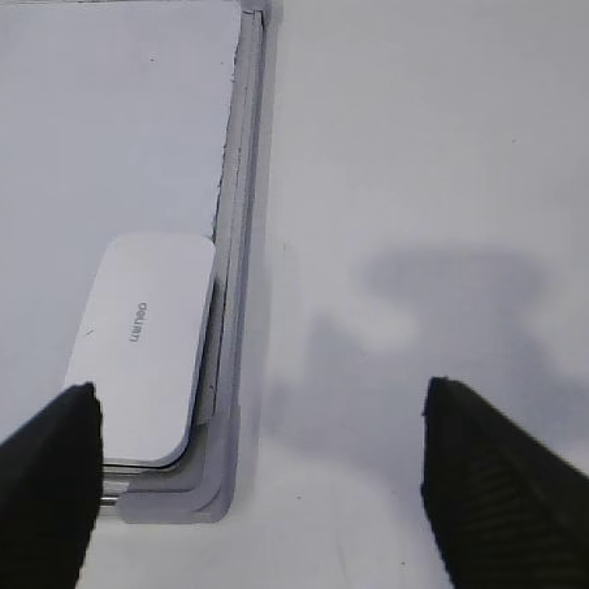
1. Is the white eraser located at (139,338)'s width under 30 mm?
nope
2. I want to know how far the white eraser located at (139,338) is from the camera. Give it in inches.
12.5 in
